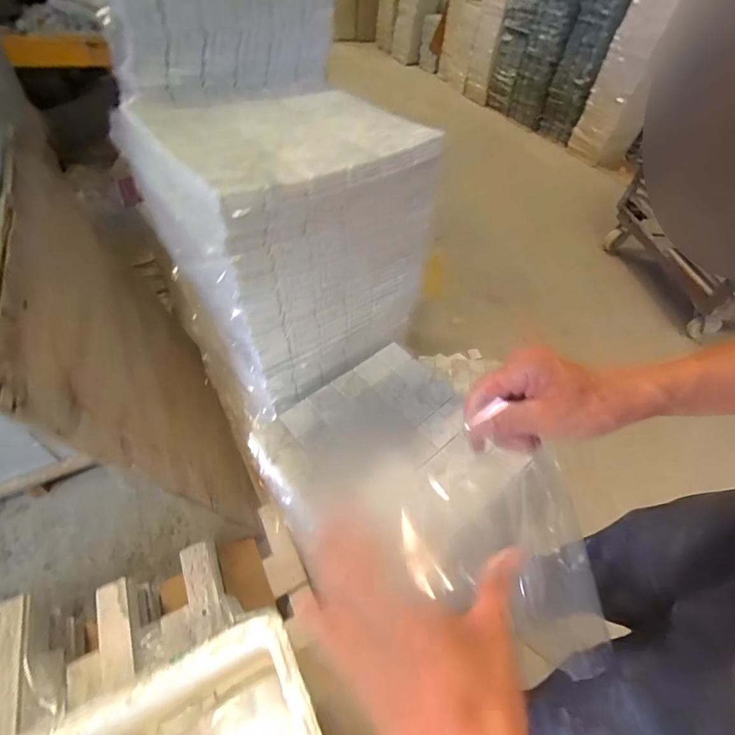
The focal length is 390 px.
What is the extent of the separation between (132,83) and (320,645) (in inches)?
40.48

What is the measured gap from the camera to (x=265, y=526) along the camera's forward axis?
3.103ft

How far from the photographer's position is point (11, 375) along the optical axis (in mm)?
428

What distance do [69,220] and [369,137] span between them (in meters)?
0.657

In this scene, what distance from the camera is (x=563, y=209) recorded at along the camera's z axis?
2086 mm

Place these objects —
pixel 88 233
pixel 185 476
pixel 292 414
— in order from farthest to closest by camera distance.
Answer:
pixel 88 233, pixel 185 476, pixel 292 414

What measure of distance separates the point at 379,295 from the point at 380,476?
27.0 centimetres

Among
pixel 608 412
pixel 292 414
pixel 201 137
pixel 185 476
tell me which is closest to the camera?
pixel 608 412

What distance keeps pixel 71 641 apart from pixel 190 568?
25.5 cm

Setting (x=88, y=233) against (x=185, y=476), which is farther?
(x=88, y=233)

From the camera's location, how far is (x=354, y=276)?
1.750 feet

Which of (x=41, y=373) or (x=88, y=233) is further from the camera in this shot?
(x=88, y=233)

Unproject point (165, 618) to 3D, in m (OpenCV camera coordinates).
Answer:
(-0.347, 0.433, 0.664)

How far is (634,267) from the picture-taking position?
1.846 m

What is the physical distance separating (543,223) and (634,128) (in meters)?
0.820

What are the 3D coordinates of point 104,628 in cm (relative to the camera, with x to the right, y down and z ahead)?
(-43.4, 43.2, 63.7)

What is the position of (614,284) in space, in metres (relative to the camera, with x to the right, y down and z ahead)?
(1.156, -0.389, 1.807)

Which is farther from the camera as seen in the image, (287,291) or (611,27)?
(611,27)

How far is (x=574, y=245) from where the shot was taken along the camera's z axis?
196.2 centimetres

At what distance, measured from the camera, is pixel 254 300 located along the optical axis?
1.492 ft

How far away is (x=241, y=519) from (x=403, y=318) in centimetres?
59.4

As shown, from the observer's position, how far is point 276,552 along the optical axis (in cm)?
90.2

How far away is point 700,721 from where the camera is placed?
0.982 ft
